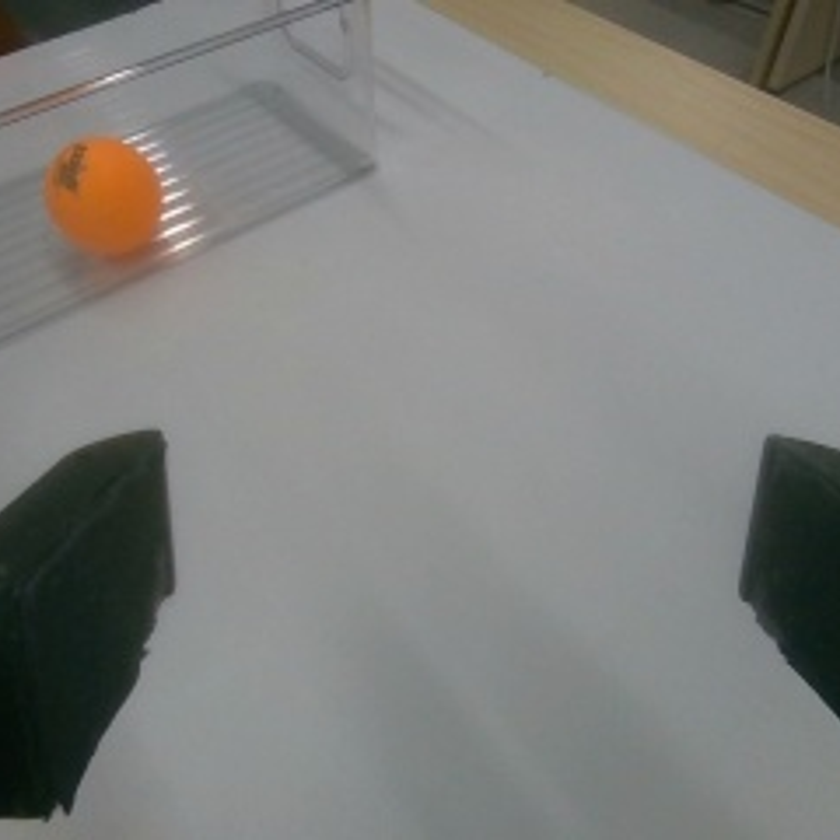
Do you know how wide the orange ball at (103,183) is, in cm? around 3.7 cm
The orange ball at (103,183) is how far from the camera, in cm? around 25.7 cm
